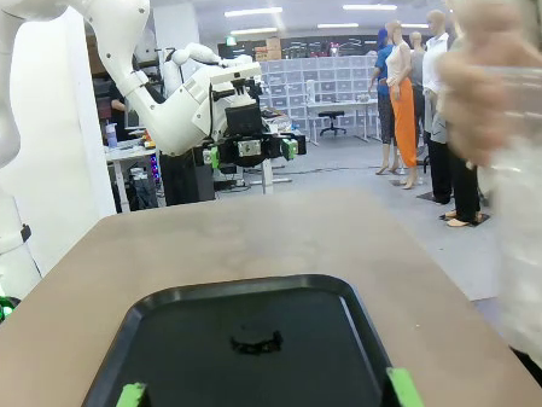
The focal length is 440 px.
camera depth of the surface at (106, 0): 0.65 metres
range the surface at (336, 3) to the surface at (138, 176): 3.49 metres
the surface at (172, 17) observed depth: 5.30 metres
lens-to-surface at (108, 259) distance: 0.68 metres
